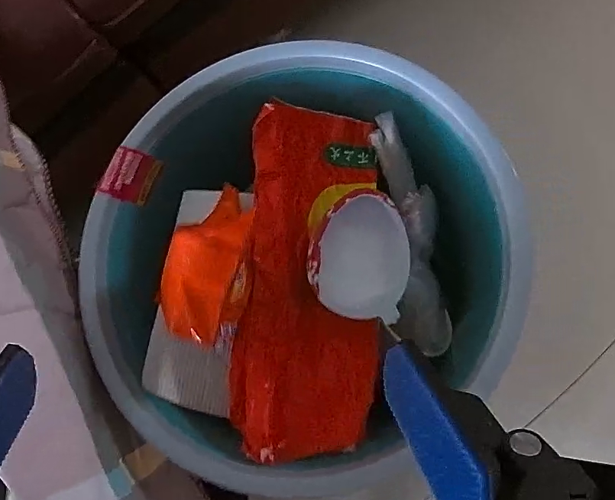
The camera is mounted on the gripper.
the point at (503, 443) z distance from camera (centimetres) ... 7.6
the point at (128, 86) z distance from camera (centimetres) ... 53.0
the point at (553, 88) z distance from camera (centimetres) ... 64.0
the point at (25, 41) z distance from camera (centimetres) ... 38.1
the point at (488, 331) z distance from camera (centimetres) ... 20.7
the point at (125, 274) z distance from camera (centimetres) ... 26.2
